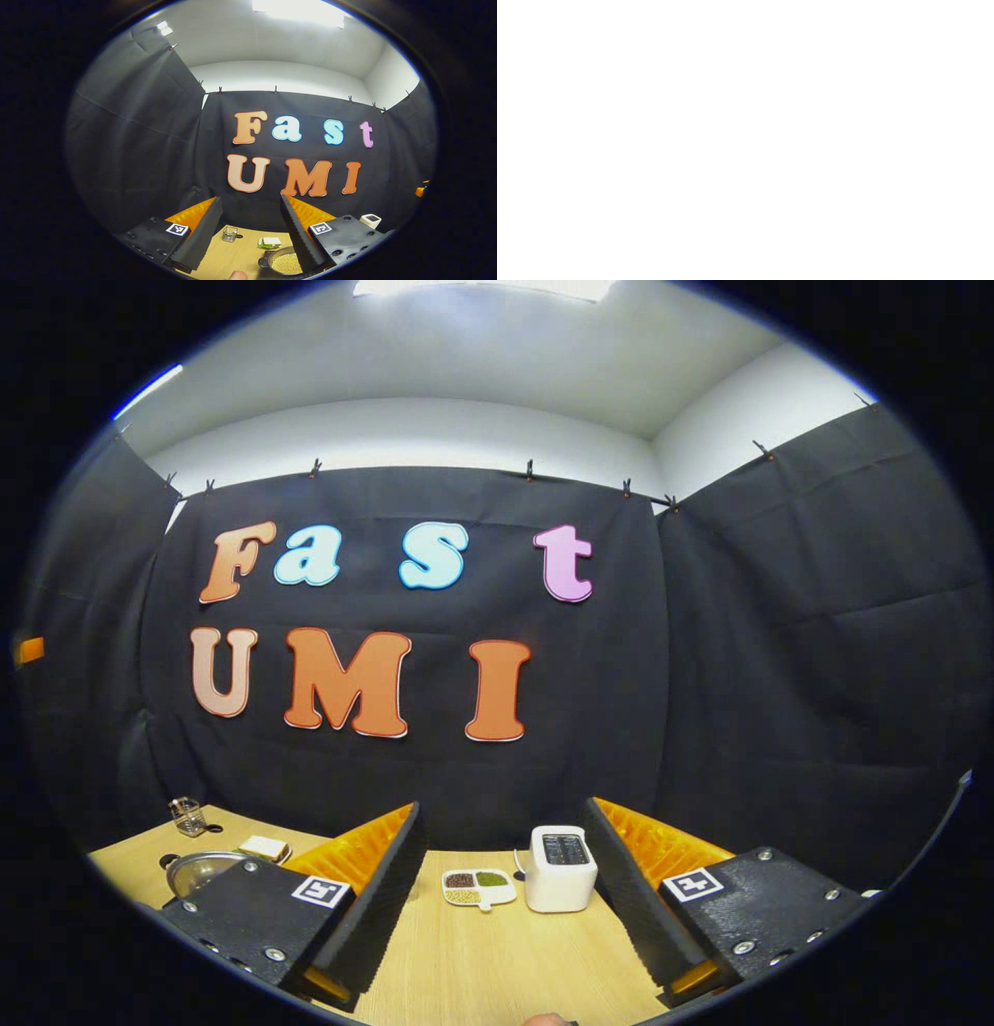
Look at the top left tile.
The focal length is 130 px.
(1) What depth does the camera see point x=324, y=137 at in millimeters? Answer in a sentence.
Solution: The z-distance from the camera to point x=324, y=137 is 841 mm.
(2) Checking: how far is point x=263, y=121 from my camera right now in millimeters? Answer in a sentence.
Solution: The camera sees point x=263, y=121 at a depth of 1007 mm.
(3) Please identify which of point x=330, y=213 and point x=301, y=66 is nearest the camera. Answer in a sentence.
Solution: Of point x=330, y=213 and point x=301, y=66, the lower depth value goes to point x=330, y=213.
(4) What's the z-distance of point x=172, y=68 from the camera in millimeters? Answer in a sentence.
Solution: The estimated depth of point x=172, y=68 from the camera is 563 mm.
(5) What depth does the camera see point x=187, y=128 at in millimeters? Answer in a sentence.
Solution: Point x=187, y=128 has a depth from the camera of 888 mm.
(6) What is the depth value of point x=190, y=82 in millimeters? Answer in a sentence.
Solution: From the lens, point x=190, y=82 is about 863 mm away.
